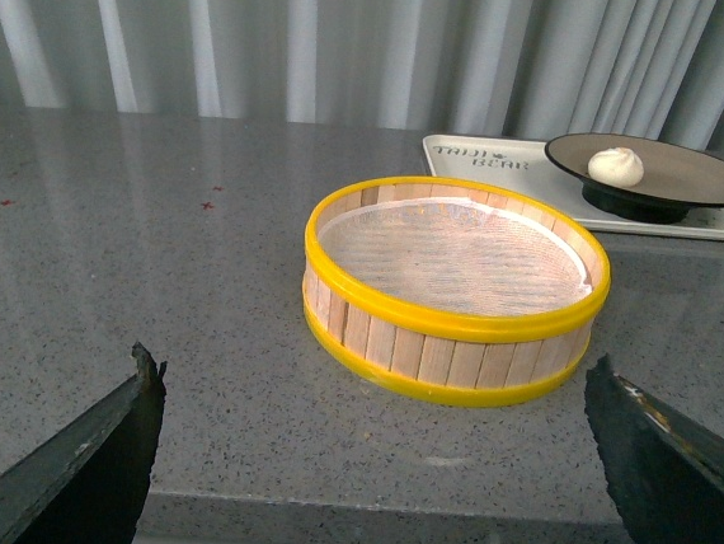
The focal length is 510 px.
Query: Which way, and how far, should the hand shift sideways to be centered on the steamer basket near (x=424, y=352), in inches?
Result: Close to 2.0 in to the right.
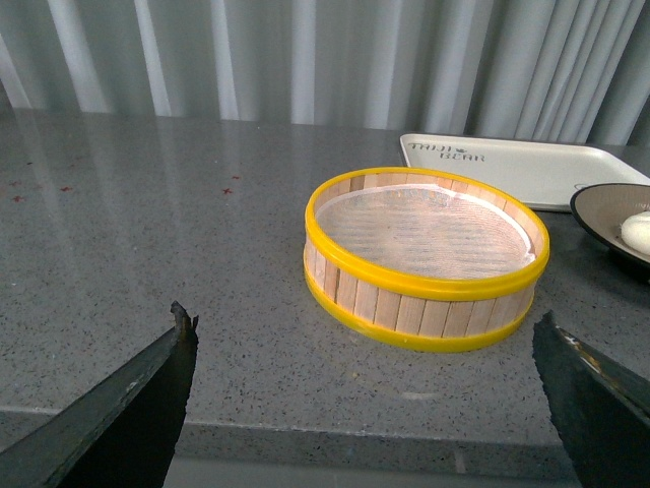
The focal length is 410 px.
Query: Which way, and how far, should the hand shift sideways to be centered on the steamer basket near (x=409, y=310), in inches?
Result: Close to 2.1 in to the right.
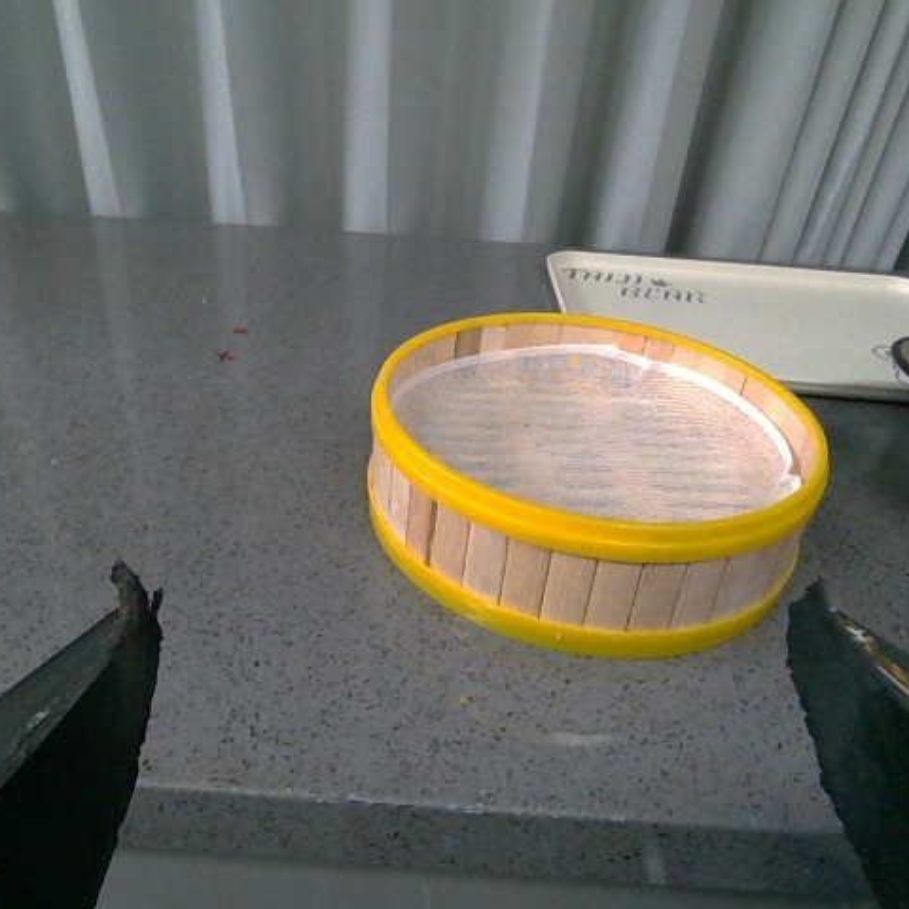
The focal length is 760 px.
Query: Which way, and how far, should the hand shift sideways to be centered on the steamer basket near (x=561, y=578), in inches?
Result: Close to 2.2 in to the right.
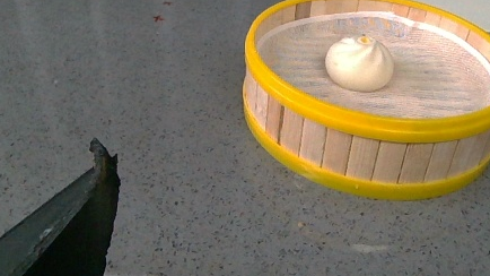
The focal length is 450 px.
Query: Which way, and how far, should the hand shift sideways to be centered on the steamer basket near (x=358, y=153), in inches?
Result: Close to 2.2 in to the right.
